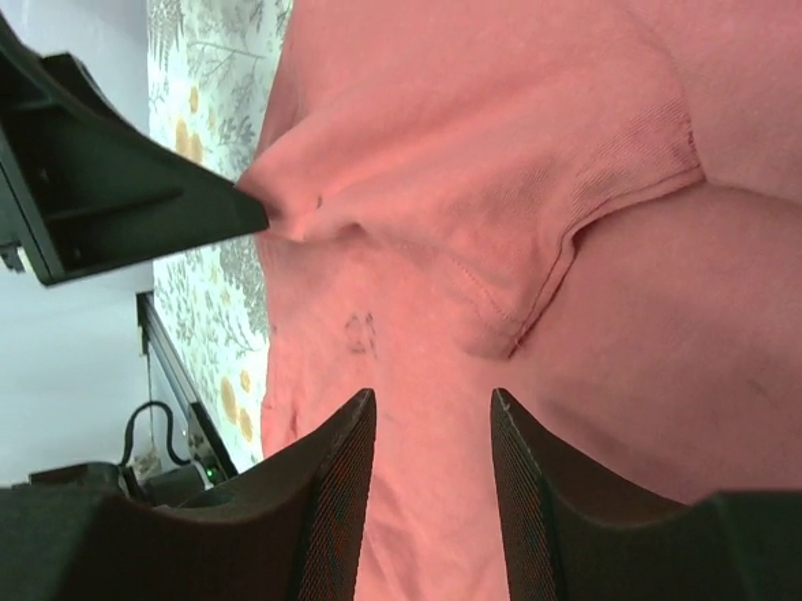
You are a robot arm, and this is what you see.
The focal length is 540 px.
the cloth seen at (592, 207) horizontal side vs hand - right
